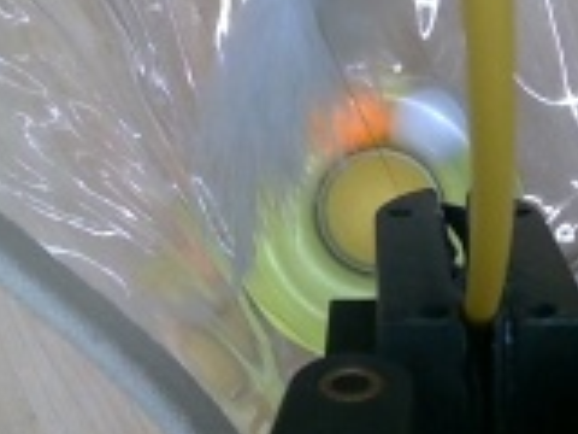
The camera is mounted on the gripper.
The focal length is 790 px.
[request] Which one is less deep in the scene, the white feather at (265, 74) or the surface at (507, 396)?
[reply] Pretty sure it's the surface at (507, 396).
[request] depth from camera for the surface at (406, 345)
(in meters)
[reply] Close to 0.080 meters.
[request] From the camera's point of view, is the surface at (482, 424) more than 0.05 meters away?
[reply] Yes.
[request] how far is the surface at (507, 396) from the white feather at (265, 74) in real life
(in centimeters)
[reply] approx 21.9 centimeters
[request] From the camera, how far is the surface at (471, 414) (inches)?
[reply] Looks like 3.2 inches.
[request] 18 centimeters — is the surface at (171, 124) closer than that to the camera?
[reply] No.
